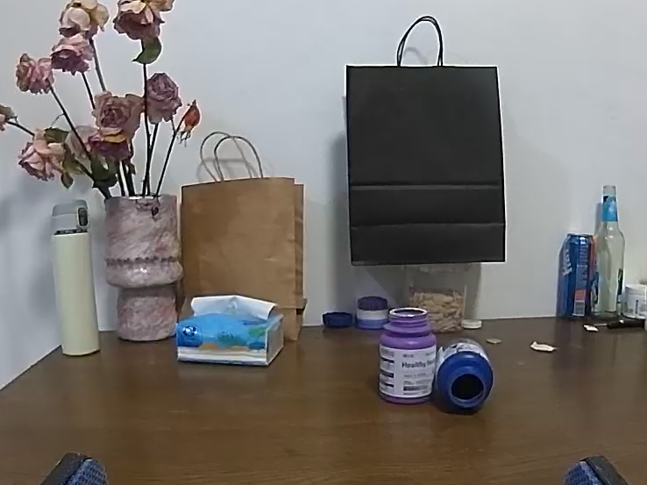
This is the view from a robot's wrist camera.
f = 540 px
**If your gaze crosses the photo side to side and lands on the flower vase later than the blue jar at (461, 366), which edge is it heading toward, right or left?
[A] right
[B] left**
[B]

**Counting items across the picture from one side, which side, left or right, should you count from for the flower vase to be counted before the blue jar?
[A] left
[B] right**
[A]

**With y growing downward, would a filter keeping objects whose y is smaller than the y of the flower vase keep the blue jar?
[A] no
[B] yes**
[A]

